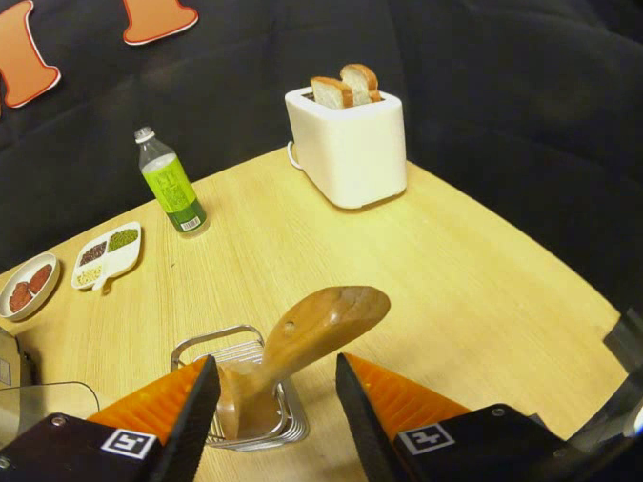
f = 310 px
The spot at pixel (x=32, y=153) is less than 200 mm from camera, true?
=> No.
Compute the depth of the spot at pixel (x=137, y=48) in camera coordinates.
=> Roughly 39.5 cm from the viewpoint.
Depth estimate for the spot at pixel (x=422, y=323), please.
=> 27.6 cm, roughly.
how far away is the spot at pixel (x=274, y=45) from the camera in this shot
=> It's roughly 51.3 cm from the lens.
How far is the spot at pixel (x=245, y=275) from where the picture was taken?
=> Its depth is about 37.1 cm.
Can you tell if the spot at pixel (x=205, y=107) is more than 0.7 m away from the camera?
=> No.
